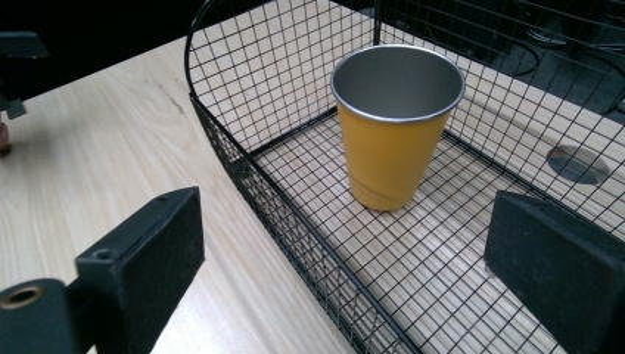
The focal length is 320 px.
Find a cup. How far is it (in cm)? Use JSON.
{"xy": [397, 126], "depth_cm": 18.5}
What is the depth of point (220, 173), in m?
0.34
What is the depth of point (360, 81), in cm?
24.9
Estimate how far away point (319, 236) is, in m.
0.16
